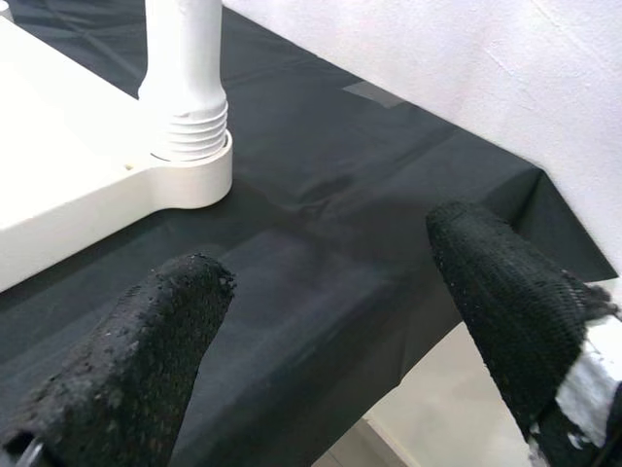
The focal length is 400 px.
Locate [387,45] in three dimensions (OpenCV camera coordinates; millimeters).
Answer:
(70, -185, 386)

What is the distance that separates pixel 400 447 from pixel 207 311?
29.76 inches

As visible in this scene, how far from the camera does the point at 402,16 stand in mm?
360

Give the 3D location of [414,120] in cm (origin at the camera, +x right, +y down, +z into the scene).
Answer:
(9.1, -10.5, 36.4)

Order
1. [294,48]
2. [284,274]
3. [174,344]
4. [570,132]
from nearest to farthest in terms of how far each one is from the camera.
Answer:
[174,344], [284,274], [570,132], [294,48]

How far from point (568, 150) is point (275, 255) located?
0.790ft

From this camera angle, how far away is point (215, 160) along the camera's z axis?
0.780 ft

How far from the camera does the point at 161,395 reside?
68 millimetres

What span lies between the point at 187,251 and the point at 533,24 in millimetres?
289

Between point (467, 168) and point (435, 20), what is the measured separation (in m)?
0.134

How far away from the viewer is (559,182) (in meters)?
0.317

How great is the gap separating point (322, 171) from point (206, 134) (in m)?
0.103

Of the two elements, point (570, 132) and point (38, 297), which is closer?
point (38, 297)

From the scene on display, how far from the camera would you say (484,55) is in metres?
0.322

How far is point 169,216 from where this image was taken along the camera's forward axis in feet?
0.799

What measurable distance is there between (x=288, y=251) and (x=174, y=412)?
0.167 meters

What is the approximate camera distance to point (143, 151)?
0.801 feet

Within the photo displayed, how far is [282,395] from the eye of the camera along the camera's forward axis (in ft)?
0.598

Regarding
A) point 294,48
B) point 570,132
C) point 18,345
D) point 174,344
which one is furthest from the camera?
point 294,48

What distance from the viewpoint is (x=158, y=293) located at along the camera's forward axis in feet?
0.243

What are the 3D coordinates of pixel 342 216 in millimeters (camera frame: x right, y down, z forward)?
(19, -13, 272)

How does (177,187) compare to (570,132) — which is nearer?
(177,187)

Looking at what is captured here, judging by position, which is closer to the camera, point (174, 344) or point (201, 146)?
point (174, 344)
